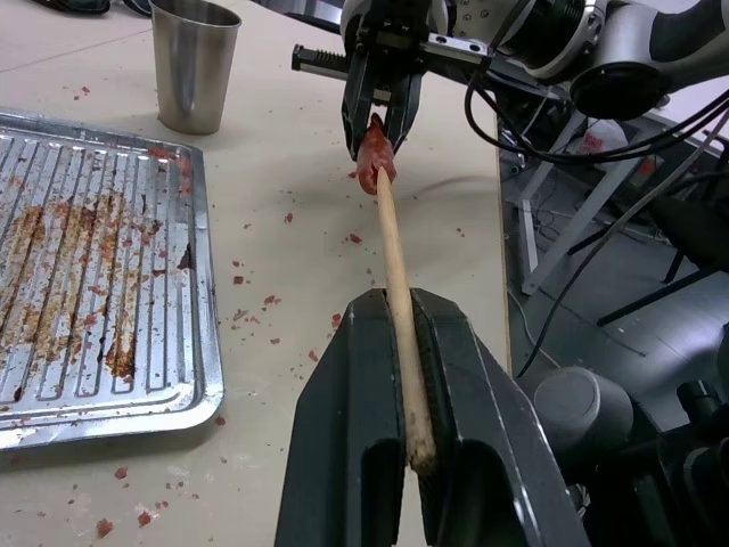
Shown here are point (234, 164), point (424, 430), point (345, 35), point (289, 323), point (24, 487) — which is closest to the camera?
point (424, 430)

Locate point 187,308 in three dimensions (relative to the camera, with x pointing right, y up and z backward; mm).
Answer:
(-85, -15, -221)

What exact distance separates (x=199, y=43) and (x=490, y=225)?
0.251 meters

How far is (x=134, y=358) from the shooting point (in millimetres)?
193

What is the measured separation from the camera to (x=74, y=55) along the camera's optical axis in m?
0.393

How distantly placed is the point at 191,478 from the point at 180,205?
17.2 centimetres

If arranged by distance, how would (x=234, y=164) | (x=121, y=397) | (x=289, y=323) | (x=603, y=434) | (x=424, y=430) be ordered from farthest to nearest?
(x=603, y=434) → (x=234, y=164) → (x=289, y=323) → (x=121, y=397) → (x=424, y=430)

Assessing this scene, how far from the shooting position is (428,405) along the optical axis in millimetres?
69

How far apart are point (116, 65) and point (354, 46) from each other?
26.2 cm

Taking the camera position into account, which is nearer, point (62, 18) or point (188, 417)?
point (188, 417)

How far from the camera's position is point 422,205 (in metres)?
0.354

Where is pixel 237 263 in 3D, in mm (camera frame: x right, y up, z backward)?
(-68, 7, -249)

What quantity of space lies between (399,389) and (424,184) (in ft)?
1.089

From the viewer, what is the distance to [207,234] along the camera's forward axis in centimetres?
26.2

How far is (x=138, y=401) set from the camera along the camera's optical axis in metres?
0.178

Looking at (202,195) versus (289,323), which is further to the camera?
(202,195)

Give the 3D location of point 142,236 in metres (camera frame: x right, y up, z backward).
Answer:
(-0.120, 0.022, -0.248)

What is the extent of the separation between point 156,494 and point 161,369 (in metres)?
0.052

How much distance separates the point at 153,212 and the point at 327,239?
0.104m

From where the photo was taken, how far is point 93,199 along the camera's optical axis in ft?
0.848

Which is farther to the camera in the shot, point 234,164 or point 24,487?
point 234,164

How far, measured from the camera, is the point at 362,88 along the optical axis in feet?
0.807

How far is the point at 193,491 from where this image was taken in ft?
0.529
